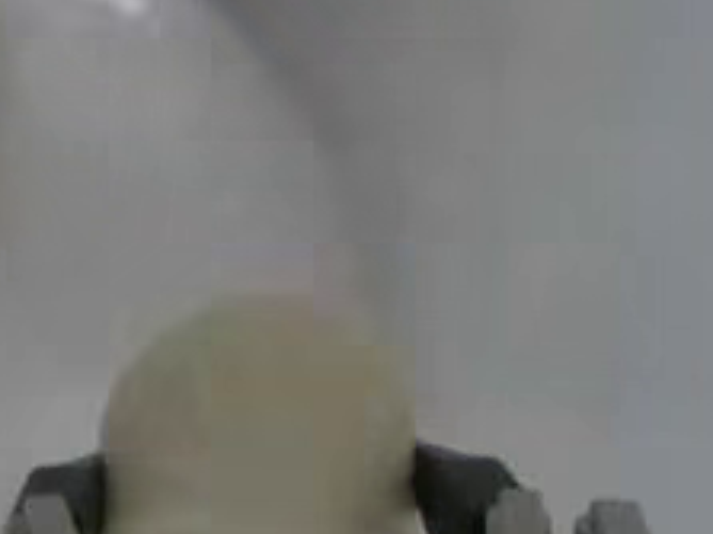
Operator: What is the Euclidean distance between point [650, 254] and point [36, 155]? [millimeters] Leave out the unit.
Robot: 215
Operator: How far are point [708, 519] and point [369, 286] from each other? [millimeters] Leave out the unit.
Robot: 161
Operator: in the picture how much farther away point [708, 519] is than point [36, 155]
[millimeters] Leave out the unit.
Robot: 117
